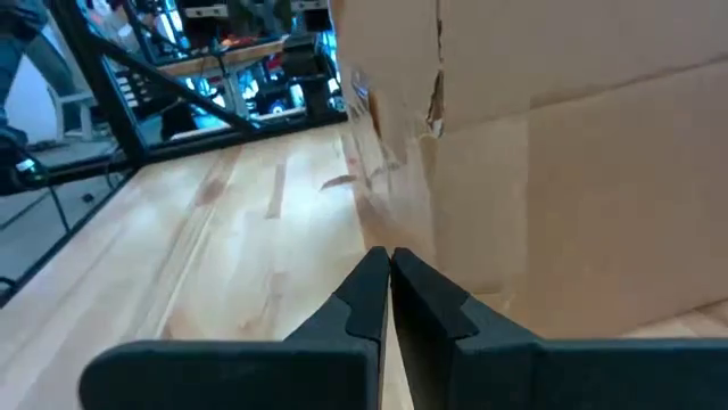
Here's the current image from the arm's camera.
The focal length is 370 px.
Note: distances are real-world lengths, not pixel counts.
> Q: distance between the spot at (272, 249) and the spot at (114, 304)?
14.7 centimetres
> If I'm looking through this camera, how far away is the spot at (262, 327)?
26.9 centimetres
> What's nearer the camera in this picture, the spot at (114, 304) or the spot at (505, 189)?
the spot at (505, 189)
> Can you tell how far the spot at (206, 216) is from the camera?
44.5 centimetres
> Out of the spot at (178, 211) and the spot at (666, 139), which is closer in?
the spot at (666, 139)
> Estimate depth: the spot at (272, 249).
35.6 centimetres
